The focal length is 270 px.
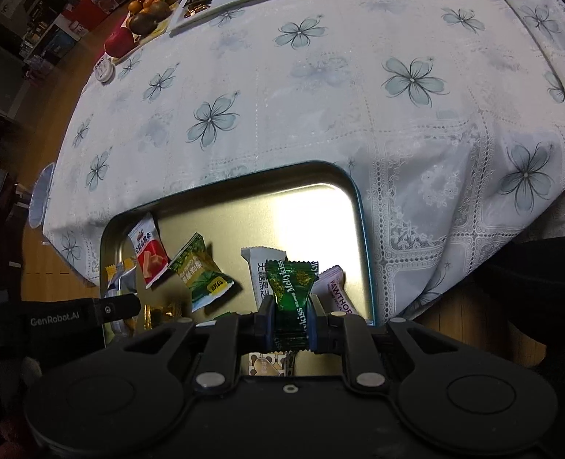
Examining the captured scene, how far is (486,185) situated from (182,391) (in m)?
0.29

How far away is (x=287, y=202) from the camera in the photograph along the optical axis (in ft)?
0.84

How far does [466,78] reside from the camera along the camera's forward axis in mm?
226

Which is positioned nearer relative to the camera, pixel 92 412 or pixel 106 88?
pixel 92 412

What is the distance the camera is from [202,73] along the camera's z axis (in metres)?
0.36

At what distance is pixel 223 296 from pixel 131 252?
5.96 inches

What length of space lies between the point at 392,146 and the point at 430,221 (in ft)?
0.26

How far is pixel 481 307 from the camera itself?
0.42m

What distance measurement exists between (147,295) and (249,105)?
0.26 meters

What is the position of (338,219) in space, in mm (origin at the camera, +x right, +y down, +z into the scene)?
(49, -9, 239)

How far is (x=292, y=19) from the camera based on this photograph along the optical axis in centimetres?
33.1

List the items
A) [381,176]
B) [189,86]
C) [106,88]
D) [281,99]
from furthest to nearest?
[106,88]
[189,86]
[281,99]
[381,176]

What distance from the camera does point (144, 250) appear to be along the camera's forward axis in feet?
0.95

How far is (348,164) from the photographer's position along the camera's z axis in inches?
9.89

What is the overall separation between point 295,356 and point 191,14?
634mm

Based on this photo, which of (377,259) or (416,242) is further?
(377,259)

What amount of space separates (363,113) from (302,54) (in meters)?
0.13

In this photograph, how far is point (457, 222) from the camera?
0.24 meters

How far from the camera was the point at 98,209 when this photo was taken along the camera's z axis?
1.203ft

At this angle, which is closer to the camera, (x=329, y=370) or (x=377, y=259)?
(x=329, y=370)

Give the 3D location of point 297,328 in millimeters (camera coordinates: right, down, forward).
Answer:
(7, 49, 129)

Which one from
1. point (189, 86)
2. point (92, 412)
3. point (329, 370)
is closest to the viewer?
point (92, 412)

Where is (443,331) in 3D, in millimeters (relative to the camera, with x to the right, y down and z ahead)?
(308, 196, 433)
